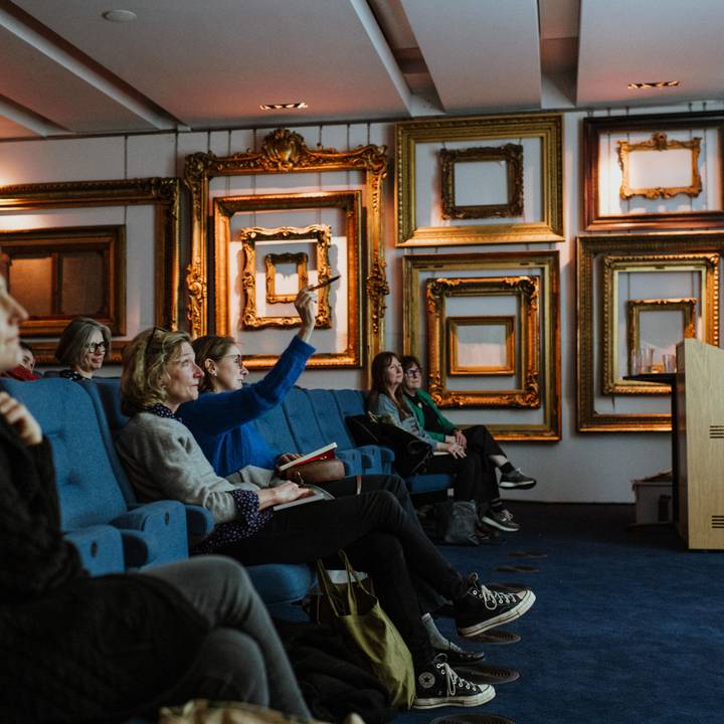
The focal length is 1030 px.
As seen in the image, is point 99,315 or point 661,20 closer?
point 661,20

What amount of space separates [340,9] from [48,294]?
3.74 meters

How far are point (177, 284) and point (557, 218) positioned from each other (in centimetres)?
295

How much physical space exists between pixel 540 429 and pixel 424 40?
292 centimetres

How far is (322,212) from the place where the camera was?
7945 mm

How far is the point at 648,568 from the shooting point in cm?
492

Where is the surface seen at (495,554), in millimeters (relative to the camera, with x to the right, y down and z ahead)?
(697, 1007, 5402)

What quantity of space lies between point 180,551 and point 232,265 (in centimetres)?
571

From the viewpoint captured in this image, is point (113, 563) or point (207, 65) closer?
point (113, 563)

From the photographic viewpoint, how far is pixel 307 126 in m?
7.99

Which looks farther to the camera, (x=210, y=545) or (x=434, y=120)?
(x=434, y=120)

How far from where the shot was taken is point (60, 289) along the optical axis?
825cm

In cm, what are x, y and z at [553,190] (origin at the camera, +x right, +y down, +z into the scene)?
(141, -126, 762)

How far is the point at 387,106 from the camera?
762 cm

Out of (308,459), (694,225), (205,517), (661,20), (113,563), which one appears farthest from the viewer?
(694,225)

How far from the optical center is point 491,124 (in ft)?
25.3

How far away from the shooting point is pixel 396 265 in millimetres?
7855

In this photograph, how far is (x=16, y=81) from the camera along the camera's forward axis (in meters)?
7.01

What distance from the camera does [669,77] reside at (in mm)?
7062

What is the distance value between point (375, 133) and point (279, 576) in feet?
18.7

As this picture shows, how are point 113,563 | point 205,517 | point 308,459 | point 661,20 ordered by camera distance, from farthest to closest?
point 661,20, point 308,459, point 205,517, point 113,563

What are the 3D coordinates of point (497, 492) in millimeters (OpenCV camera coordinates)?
(832, 801, 6352)

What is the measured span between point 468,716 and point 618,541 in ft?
10.9
